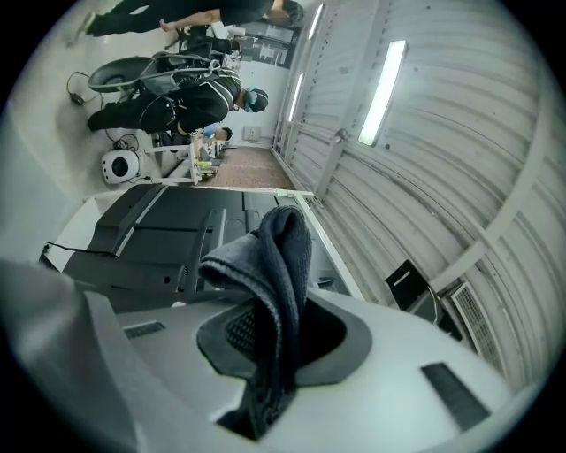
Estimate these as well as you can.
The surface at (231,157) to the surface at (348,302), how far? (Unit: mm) 4071
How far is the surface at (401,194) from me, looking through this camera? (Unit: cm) 109.9
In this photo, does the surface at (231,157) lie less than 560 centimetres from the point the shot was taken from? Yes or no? Yes.
